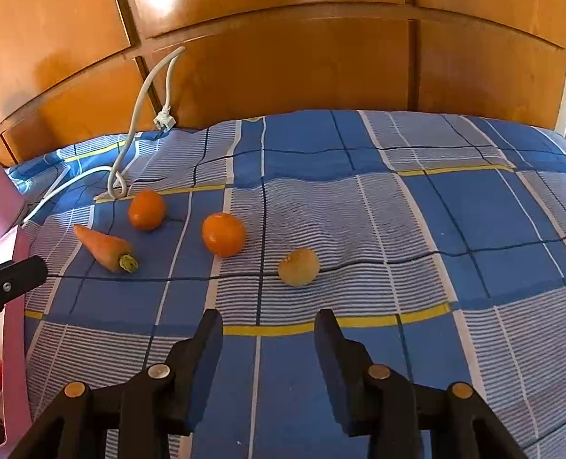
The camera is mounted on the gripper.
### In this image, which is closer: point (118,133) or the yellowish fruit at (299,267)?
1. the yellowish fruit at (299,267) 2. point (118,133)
1. the yellowish fruit at (299,267)

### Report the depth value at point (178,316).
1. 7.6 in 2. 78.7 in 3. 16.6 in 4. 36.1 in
1. 7.6 in

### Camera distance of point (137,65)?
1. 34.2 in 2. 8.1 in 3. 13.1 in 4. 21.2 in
3. 13.1 in

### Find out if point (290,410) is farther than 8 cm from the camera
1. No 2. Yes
2. Yes

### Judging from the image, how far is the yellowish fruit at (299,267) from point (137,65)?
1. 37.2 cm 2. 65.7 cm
1. 37.2 cm

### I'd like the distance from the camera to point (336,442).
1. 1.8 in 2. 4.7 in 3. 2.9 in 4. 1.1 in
2. 4.7 in

